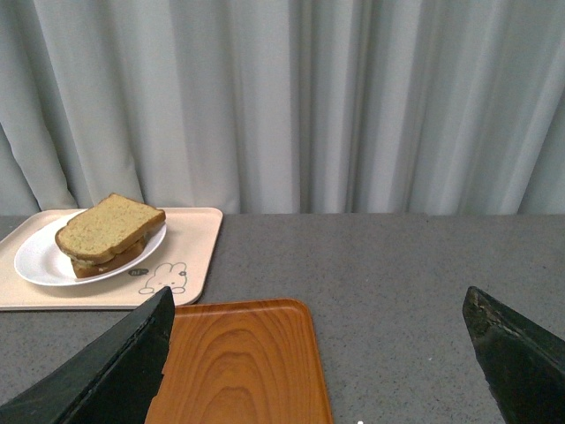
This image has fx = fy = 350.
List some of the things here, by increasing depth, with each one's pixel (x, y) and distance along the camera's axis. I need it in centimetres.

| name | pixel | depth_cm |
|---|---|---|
| brown wooden board | [249, 362] | 40.8 |
| sandwich | [108, 236] | 52.2 |
| white plate | [39, 261] | 57.5 |
| beige tray | [187, 246] | 60.9 |
| gray curtain | [437, 107] | 64.3 |

